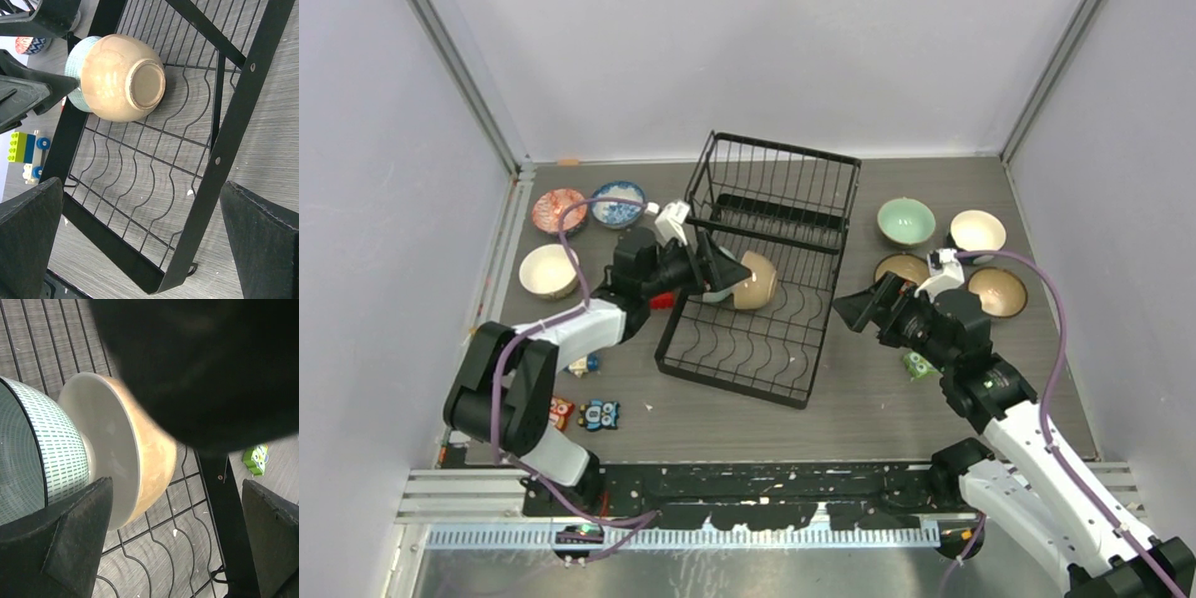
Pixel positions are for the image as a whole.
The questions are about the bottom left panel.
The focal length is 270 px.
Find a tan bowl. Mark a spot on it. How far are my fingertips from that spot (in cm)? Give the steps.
Where the fingertips would meet: pixel (176, 482), depth ≈ 14.9 cm
Tan bowl: pixel (151, 461), depth ≈ 16.9 cm
Ahead = object depth - fingertip depth = 16.9 - 14.9 = 2.0 cm
Right of the fingertips ≈ -1.6 cm
Down from the fingertips ≈ -1.1 cm
Distance = √(ahead² + right² + down²) = √(2.0² + (-1.6)² + (-1.1)²) = 2.8 cm
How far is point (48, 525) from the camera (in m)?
0.080
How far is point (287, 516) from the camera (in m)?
0.089
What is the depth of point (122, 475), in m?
0.168
